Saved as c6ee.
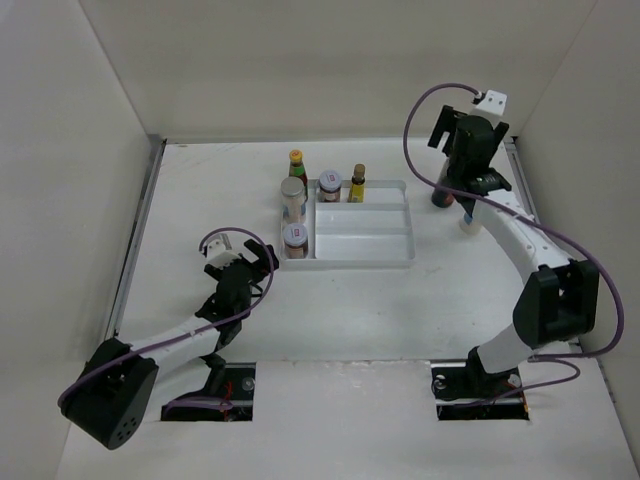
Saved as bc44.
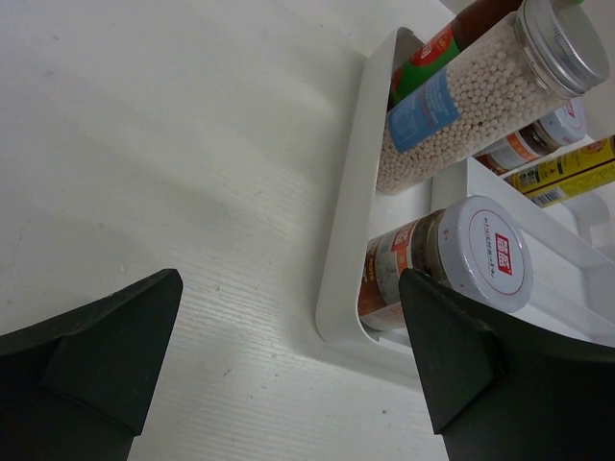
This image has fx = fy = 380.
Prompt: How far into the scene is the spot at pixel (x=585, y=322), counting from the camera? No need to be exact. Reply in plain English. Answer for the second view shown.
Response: The depth is 394 mm.

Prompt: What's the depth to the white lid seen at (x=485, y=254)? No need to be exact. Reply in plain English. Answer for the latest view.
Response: Its depth is about 182 mm.

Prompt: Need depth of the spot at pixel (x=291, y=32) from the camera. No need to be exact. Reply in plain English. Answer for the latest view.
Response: Maybe 304 mm.

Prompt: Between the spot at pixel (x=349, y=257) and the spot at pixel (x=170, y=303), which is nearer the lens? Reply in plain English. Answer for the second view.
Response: The closer one is the spot at pixel (x=170, y=303).

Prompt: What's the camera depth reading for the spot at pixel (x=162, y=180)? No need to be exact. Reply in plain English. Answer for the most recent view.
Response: Roughly 211 mm.

